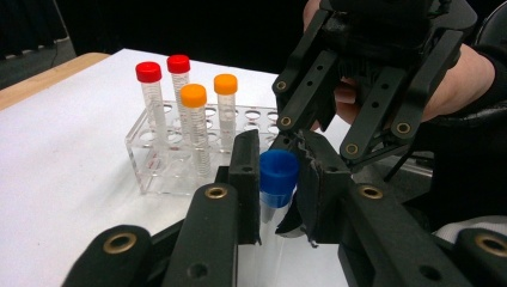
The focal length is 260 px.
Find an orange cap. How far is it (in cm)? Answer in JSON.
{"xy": [193, 92], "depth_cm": 20.8}
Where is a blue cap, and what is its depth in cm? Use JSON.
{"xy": [279, 160], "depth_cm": 10.3}
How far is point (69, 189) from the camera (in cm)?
27.5
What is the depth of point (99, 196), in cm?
27.0
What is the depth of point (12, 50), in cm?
184.5
